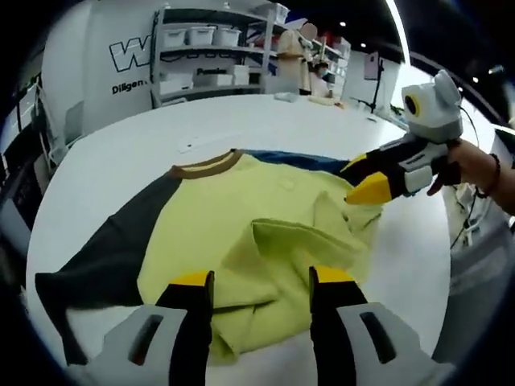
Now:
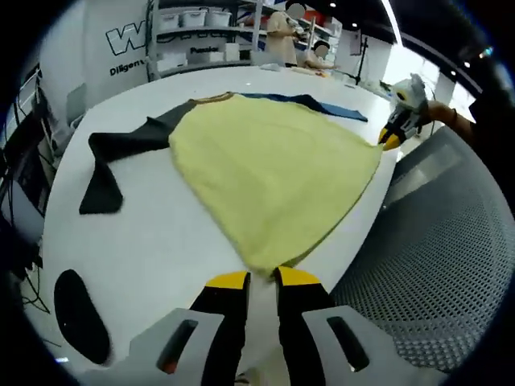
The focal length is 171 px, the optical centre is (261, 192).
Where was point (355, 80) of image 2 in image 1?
[370, 107]
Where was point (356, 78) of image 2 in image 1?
[372, 105]
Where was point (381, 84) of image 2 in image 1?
[392, 108]
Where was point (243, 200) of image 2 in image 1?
out of view
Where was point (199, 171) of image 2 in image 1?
out of view
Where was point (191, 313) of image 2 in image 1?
on the gripper
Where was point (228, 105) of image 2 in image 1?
[238, 198]
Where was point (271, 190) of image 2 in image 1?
out of view
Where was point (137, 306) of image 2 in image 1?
out of view
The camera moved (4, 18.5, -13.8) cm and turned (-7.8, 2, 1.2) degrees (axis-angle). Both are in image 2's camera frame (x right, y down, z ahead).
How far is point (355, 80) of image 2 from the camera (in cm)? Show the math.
In image 1: (370, 107)
Lens distortion: too large to triangulate
Depth by eye ≈ 160.1 cm
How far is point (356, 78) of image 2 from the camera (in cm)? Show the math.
In image 1: (372, 105)
Lens distortion: too large to triangulate
Depth by eye ≈ 157.6 cm
